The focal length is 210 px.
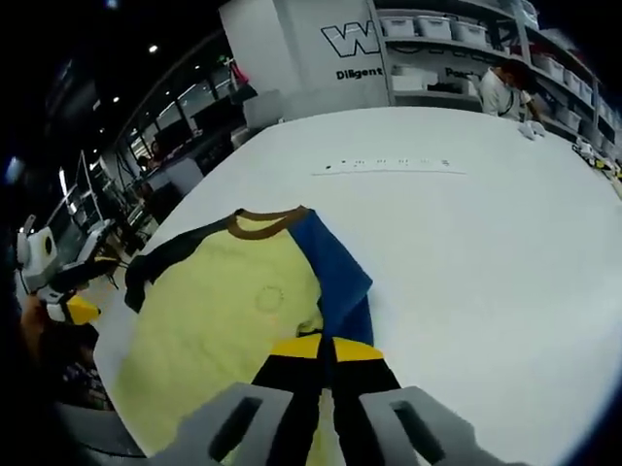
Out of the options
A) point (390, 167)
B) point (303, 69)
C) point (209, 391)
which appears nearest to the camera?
point (209, 391)

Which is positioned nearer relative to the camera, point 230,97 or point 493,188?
point 493,188

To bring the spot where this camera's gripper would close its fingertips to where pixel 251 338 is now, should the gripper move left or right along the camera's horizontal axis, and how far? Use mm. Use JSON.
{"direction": "left", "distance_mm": 81}

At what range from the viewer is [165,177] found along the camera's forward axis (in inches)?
68.41

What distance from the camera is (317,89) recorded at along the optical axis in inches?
31.82

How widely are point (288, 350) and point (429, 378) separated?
120 mm

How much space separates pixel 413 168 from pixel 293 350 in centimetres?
34.3

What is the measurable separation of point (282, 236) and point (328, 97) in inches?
35.66

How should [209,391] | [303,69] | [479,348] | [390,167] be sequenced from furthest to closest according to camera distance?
[303,69]
[390,167]
[209,391]
[479,348]

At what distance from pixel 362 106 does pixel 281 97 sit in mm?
1361

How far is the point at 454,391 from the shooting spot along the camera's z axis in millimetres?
104

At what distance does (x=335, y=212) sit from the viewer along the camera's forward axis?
28.4 centimetres

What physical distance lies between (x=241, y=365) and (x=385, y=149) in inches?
17.77

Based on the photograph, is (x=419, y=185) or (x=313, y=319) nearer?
(x=313, y=319)

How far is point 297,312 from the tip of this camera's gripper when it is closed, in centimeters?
6.9

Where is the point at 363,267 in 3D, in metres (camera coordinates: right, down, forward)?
(0.043, 0.026, 0.210)

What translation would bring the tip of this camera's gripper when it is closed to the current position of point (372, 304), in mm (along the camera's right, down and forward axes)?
(35, 2, 52)

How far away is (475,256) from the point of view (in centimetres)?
17.9

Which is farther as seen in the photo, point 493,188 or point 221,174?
point 221,174

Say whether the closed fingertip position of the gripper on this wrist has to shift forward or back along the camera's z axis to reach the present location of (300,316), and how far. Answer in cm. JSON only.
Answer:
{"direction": "forward", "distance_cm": 5.6}

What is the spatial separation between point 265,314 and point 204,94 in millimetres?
3936

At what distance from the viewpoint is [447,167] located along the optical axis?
302mm

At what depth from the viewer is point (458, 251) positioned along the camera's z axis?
190 mm

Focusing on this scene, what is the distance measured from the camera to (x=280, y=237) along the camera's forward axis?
266mm

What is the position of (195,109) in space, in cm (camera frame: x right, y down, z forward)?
(-229.0, -242.2, 257.6)

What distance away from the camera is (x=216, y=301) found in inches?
8.60

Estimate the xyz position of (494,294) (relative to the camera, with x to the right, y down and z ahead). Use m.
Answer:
(0.169, 0.051, 0.144)
